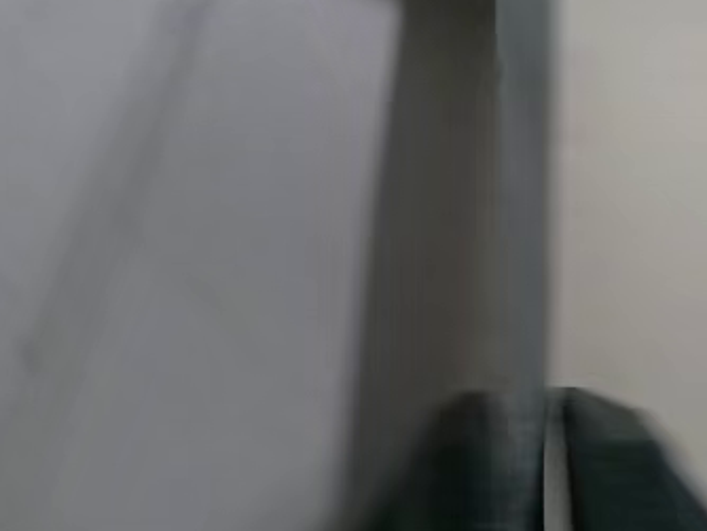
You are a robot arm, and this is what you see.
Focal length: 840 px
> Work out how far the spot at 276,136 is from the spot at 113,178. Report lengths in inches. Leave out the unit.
1.1
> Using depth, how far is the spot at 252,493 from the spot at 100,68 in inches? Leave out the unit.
3.4
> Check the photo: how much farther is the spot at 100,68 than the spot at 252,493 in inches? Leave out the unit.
1.9
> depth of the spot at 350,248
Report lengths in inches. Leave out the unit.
5.3
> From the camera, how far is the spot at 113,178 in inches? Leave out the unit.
5.6
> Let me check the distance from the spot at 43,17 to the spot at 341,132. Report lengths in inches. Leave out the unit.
2.4
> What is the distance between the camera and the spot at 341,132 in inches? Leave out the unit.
5.9
